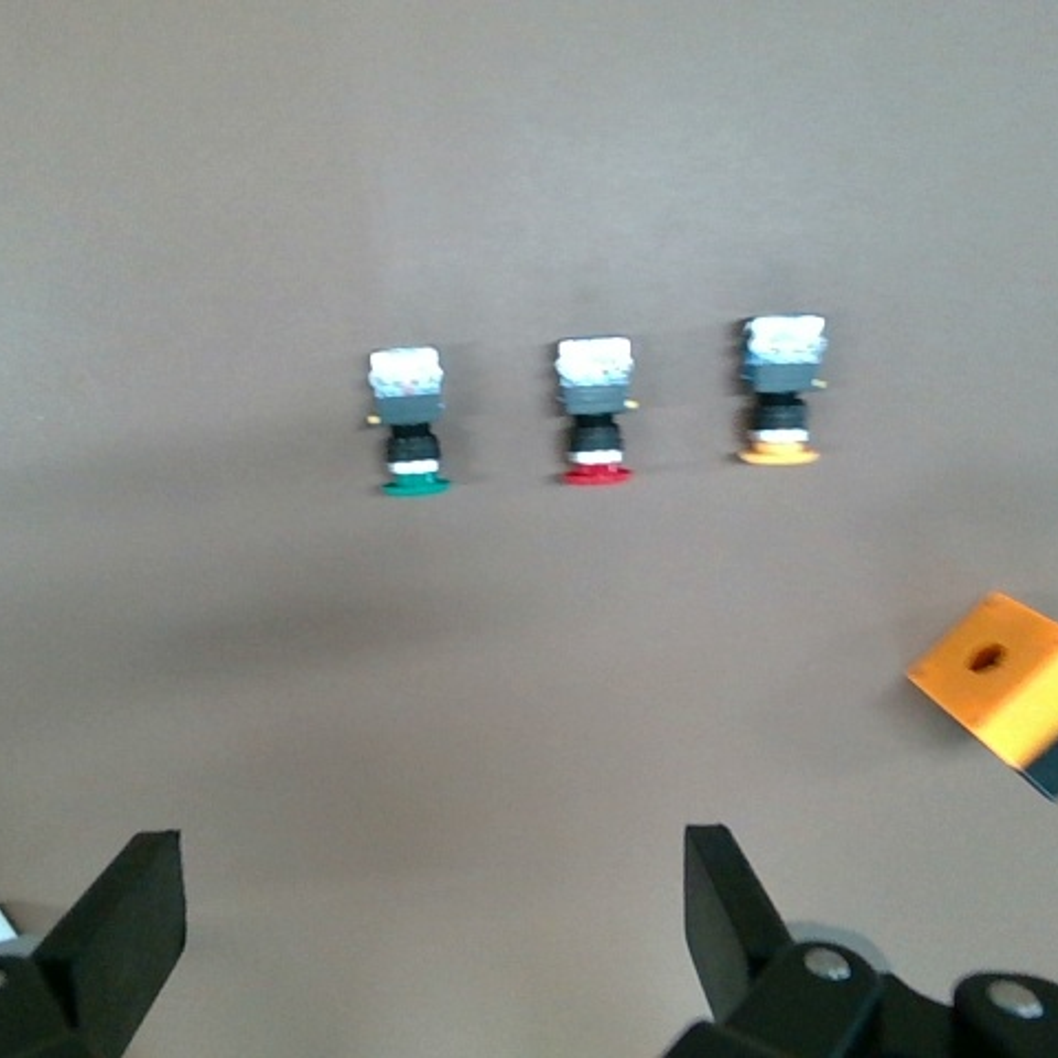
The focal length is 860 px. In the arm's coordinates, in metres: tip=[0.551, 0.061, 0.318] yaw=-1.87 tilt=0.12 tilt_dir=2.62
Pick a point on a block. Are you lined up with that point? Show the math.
Block: at (1026, 684)
Going straight down, the gripper lands at: (480, 505)
Gap right in the picture ≈ 0.280 m
Gap up in the picture ≈ -0.084 m
Picture right, in the arm's axes = (cos(yaw), sin(yaw)) = (cos(-1.87), sin(-1.87)) = (-0.295, -0.956)
Picture up, in the arm's axes = (-sin(yaw), cos(yaw)) = (0.956, -0.295)
Move = gap right × picture right + gap up × picture up = 0.280 × (-0.295, -0.956) + (-0.084) × (0.956, -0.295) = (-0.163, -0.243) m
New position = tip + move = (0.551, 0.061) + (-0.163, -0.243) = (0.388, -0.182) m
Length of the move = √((-0.163)² + (-0.243)²) = 0.293 m
Lined up (within 0.02 m)? 0.293 ≥ 0.02, so no
